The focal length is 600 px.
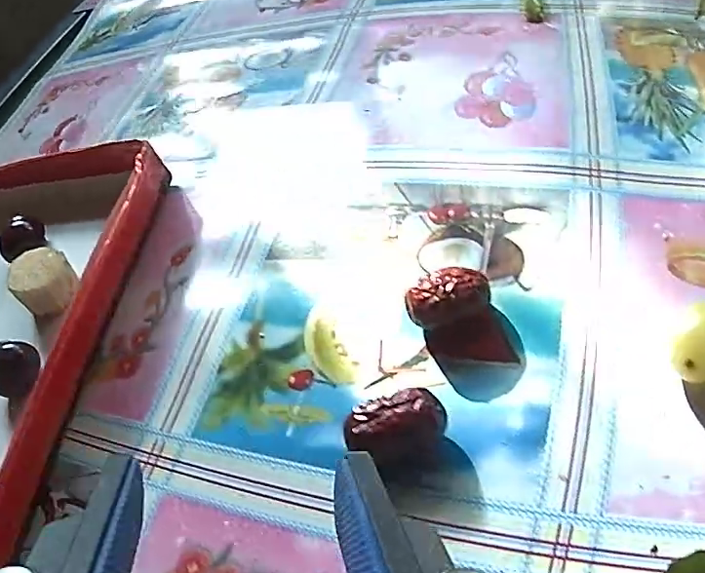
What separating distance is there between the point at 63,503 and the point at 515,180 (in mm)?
223

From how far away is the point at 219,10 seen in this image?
0.429 meters

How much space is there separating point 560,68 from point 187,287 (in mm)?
213

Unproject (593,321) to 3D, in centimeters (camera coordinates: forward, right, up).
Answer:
(19.6, 8.4, -1.1)

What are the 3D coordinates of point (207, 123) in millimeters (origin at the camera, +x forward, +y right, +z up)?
(330, -81, 95)

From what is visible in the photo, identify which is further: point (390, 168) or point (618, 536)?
point (390, 168)

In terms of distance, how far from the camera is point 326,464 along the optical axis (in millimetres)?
189

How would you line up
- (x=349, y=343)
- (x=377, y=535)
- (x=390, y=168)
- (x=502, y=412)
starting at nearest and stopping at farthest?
(x=377, y=535) → (x=502, y=412) → (x=349, y=343) → (x=390, y=168)

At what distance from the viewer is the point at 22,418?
0.191 metres

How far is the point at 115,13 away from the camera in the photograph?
498 mm

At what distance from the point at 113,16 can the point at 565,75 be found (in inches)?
16.70

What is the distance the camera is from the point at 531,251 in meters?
0.220

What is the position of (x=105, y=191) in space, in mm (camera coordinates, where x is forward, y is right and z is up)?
(306, -133, 54)

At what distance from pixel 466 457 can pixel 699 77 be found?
227mm

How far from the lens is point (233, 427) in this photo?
20.6 cm

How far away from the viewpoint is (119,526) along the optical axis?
89 mm

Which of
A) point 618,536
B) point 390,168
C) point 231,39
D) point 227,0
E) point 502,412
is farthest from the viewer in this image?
point 227,0

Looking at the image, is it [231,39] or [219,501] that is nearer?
[219,501]

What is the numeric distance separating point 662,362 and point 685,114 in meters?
0.132

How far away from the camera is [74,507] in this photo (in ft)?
0.647

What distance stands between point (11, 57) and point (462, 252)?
72.94 inches

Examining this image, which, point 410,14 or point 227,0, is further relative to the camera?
point 227,0

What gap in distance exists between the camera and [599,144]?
243 mm
